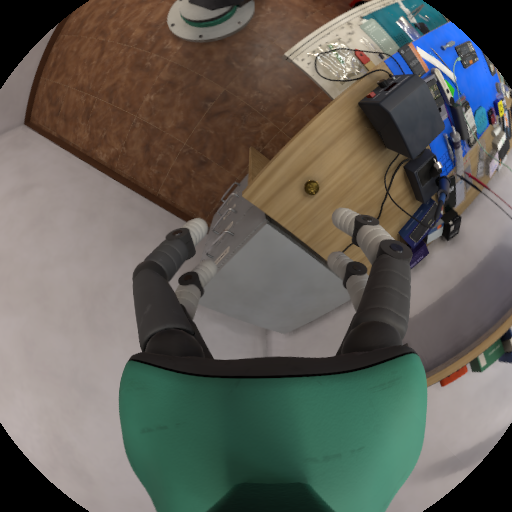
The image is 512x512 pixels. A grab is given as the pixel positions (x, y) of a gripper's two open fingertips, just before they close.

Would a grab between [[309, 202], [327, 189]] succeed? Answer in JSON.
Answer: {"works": false, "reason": "misses"}

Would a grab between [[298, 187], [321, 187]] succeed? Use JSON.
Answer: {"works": true}

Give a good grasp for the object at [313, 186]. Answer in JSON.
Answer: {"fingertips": [[301, 192], [320, 179]]}

